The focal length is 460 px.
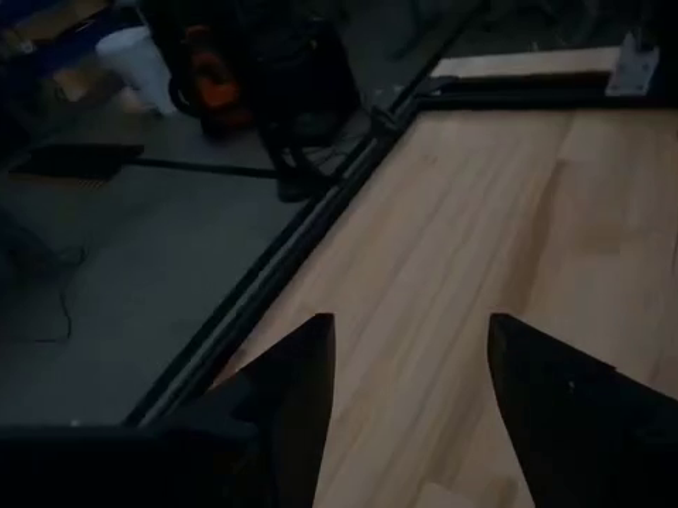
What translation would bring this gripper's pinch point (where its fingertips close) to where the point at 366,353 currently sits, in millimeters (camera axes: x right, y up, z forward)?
(9, -78, 340)

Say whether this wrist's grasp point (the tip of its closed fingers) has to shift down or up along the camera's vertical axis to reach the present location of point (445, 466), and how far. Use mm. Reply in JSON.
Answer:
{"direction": "down", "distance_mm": 144}

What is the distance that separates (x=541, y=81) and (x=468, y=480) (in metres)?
0.59

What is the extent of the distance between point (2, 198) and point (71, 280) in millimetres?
1781

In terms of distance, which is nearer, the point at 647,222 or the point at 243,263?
the point at 647,222

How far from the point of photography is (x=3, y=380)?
79.87 inches

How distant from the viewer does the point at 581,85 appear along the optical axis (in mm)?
629

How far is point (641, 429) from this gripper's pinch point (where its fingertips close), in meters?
0.06

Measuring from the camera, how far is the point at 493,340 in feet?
0.33

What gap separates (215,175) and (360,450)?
2603 millimetres

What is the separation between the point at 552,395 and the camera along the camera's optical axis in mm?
73

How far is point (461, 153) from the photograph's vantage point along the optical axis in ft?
2.08

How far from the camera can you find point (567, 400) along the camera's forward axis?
69 mm

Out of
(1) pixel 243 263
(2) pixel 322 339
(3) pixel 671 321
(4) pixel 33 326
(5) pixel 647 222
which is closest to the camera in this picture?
(2) pixel 322 339

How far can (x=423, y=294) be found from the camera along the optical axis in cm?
47.7

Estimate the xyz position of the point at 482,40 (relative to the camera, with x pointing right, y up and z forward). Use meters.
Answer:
(0.950, 1.416, 2.960)

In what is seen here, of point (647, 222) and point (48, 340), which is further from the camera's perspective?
point (48, 340)

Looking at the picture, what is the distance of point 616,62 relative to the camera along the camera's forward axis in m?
0.64

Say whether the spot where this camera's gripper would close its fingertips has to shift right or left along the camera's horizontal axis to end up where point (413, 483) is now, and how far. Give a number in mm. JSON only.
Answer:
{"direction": "right", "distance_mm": 39}

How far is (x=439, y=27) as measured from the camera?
3.34 m

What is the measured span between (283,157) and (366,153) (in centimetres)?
174.1

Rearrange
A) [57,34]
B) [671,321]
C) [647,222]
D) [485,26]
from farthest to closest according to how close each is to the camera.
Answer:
1. [57,34]
2. [485,26]
3. [647,222]
4. [671,321]

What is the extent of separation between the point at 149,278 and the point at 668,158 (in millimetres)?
2163

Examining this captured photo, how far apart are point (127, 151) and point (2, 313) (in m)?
1.56

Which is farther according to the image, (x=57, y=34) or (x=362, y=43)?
(x=57, y=34)

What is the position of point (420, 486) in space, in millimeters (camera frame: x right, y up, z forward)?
(62, -178, 343)

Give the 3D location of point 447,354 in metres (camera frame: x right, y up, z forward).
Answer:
(0.100, -0.093, 0.415)
